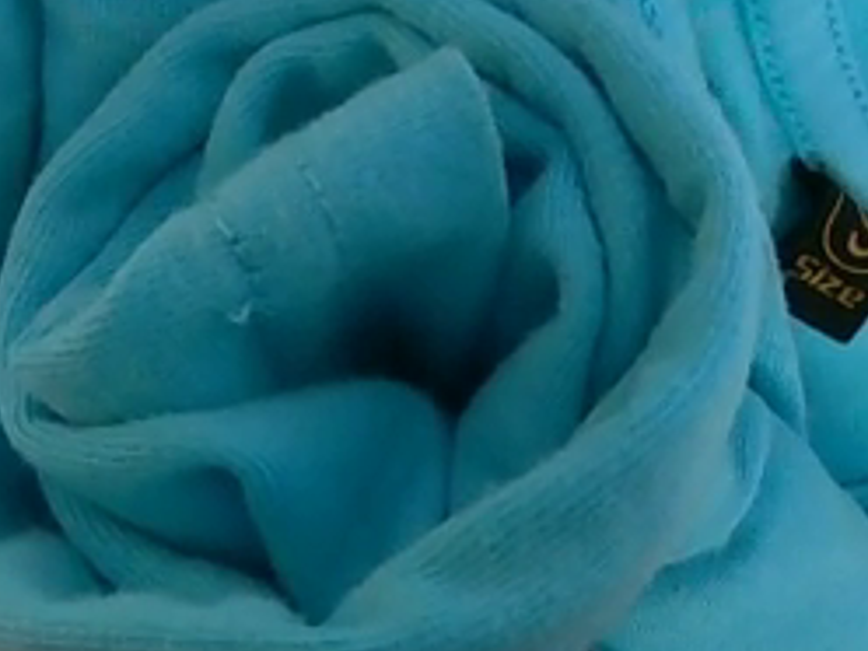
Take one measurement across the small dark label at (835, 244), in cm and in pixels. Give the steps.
Real size ~ 1.5 cm
Edge pixels: (795, 317), (858, 204)
Apparent size = sqrt((858 - 795)**2 + (317 - 204)**2) = 129 px
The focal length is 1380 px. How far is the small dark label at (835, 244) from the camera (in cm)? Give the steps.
Depth = focal length * real size / apparent size = 1380 * 1.5 / 129 = 16.0 cm
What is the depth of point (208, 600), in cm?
9.5
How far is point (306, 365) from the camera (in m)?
0.105
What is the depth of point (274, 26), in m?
0.107
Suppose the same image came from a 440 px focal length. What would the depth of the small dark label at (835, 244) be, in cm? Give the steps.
Depth = focal length * real size / apparent size = 440 * 1.5 / 129 = 5.1 cm
